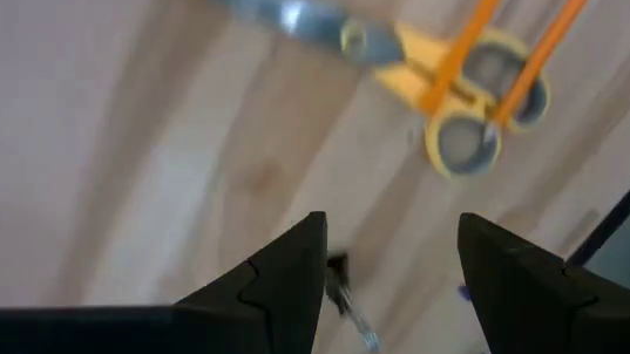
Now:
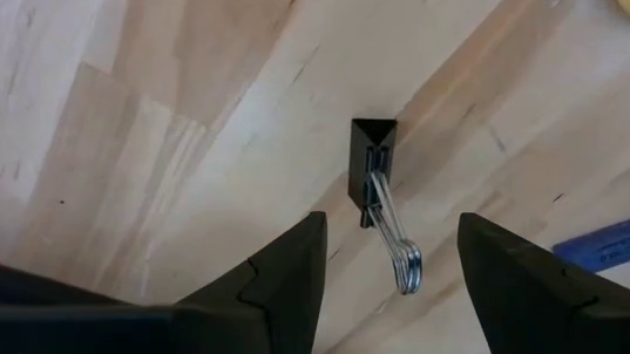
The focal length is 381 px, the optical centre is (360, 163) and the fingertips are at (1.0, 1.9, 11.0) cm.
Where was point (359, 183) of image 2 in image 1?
[332, 288]
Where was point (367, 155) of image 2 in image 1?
[334, 276]
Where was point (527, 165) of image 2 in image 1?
[423, 255]
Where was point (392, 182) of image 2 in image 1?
[351, 289]
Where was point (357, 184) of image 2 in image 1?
[330, 288]
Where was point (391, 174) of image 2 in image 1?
[349, 286]
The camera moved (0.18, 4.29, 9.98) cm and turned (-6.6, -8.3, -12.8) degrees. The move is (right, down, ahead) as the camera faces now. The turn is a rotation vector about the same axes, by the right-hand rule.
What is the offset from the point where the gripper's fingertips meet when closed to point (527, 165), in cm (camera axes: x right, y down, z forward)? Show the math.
Match in image 1: (423, 255)
Lens distortion: small
Corrected for the turn = (423, 255) rotated by (6.6, 8.3, 12.8) degrees = (461, 230)
Parallax in x = 461 - 527 = -66 px
Pixels from centre = 461 - 360 = 101 px
Depth = (focal length × move right - pixels from centre × move ahead) / parallax = (381 × 0.18 - 101 × 9.98) / (-66) = (68.58 - 1007.98) / (-66) = -939.4 / (-66) = 14.2 cm
Right of the camera = (x - centre x) × depth / focal length = (527 - 360) × 14.2 / 381 = 6.2 cm
Down from the camera = (y - centre y) × depth / focal length = (165 - 163) × 14.2 / 381 = 0.1 cm
Offset = (right, down, depth) - fingertips = (6.2, 0.1, 14.2) - (1.0, 1.9, 11.0) = (5.2, -1.8, 3.2) cm
Between the fingers? no
